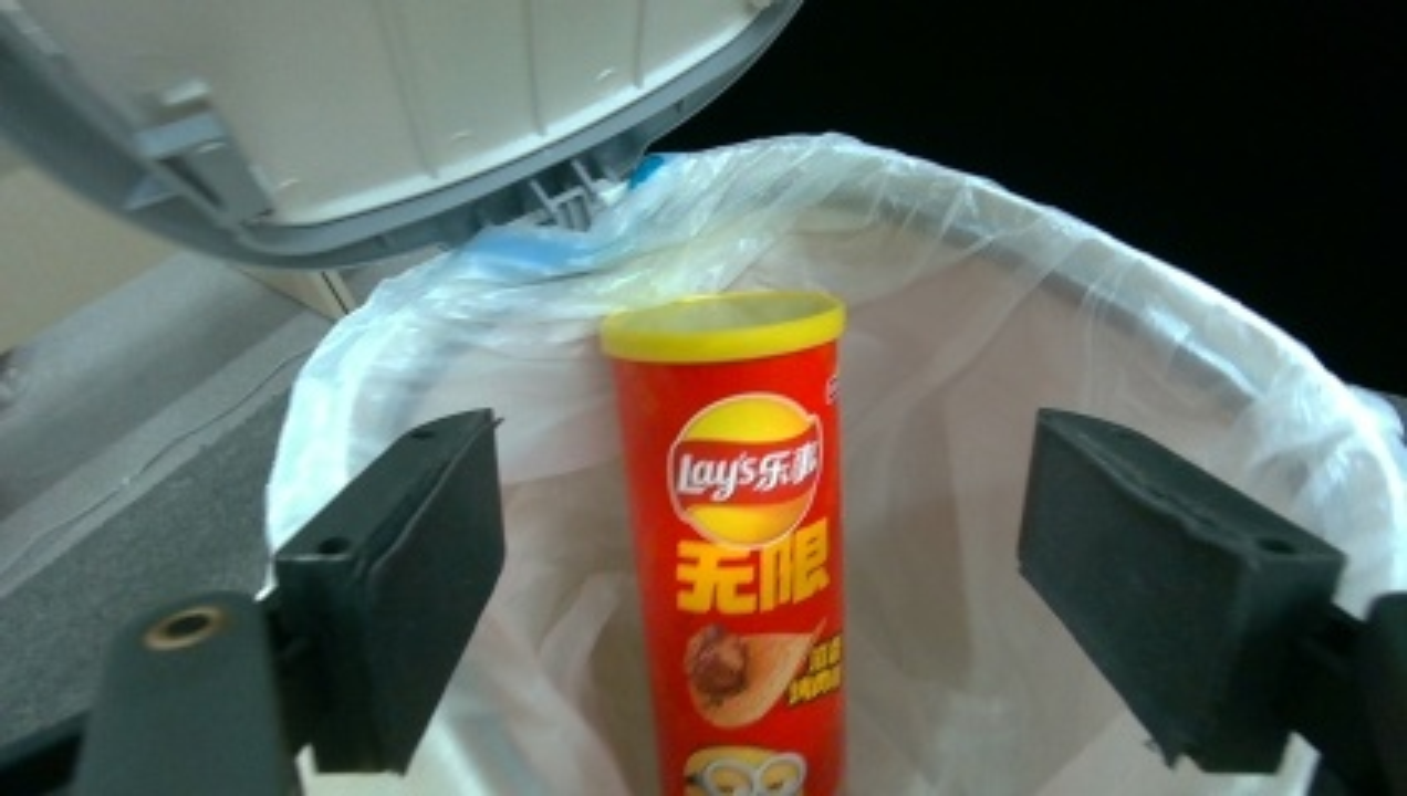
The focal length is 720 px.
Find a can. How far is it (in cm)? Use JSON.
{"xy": [725, 356], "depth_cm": 18.1}
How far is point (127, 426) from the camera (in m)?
1.513
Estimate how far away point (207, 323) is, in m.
1.730
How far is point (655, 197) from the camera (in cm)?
21.9
